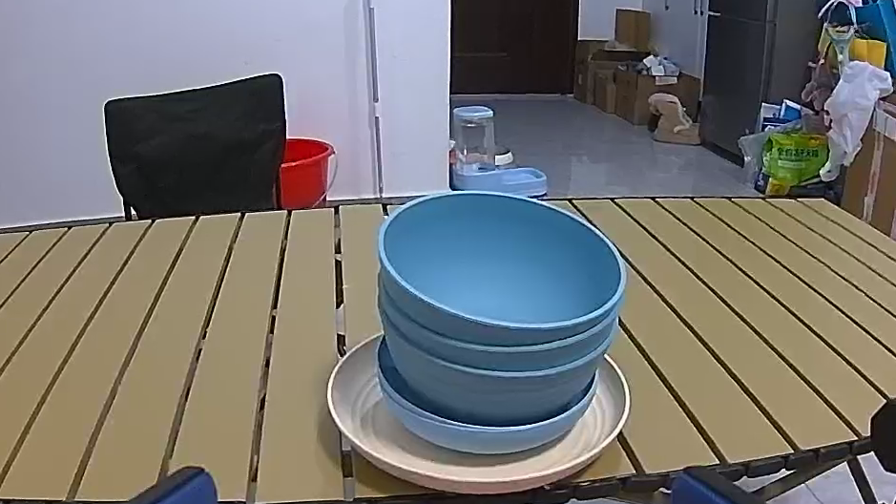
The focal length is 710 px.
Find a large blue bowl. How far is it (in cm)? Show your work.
Position in the image: (473, 395)
Endpoints: (395, 363), (584, 392)
Size in the image = √((584 − 395)² + (392 − 363)²) = 191 px
True size ≈ 11.7 cm
Distance from the camera = focal length × true size ÷ size in the image = 710 × 11.7 ÷ 191 = 43.5 cm
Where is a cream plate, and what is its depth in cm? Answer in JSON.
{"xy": [356, 404], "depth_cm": 47.5}
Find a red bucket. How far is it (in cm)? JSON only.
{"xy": [308, 158], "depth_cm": 182.4}
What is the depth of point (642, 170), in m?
2.869
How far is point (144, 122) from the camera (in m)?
1.160
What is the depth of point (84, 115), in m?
1.913
